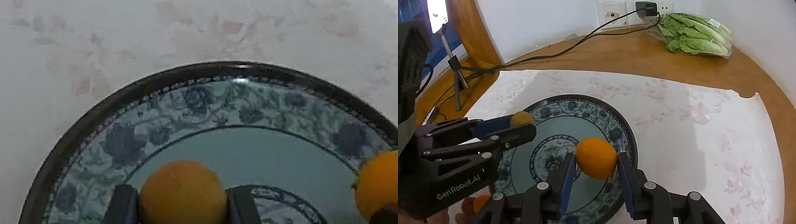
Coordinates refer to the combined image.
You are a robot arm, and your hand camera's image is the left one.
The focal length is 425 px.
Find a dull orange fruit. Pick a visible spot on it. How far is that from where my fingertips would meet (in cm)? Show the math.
Where the fingertips would meet: at (177, 200), depth: about 13.1 cm
Dull orange fruit: at (183, 205), depth: about 10.8 cm
Forward = object depth - fingertip depth = 10.8 - 13.1 = -2.3 cm
Right of the fingertips: about 0.2 cm
Down from the fingertips: about -0.5 cm
Straight-line distance = sqrt(forward^2 + right^2 + down^2) = sqrt((-2.3)^2 + 0.2^2 + (-0.5)^2) = 2.4 cm
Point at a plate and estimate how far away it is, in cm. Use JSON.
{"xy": [84, 172], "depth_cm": 15.5}
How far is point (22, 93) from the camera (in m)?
0.19
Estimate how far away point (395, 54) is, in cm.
23.6
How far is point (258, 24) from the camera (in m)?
0.24
